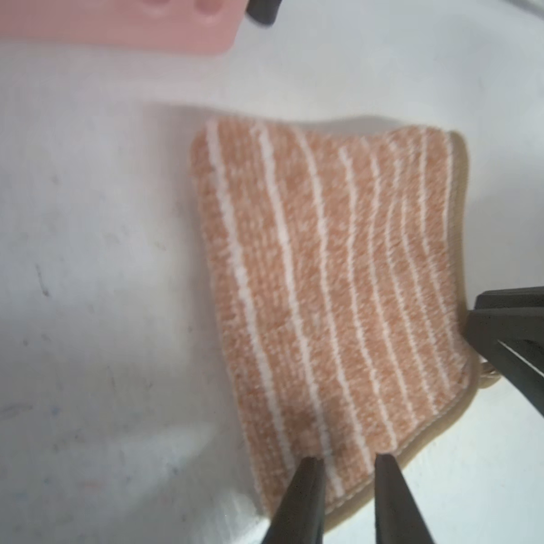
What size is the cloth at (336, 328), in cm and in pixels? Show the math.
Real span ≈ 12.6 cm
Edge pixels: (327, 134), (345, 502)
Span in the image = √((345 - 327)² + (502 - 134)²) = 368 px
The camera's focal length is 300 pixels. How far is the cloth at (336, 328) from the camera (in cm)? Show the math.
Depth = focal length × real span / span in the image = 300 × 12.6 / 368 = 10.3 cm
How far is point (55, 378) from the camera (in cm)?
8.5
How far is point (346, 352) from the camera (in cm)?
11.8
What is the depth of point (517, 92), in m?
0.261
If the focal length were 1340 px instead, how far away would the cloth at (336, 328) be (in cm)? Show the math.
Depth = focal length × real span / span in the image = 1340 × 12.6 / 368 = 45.9 cm
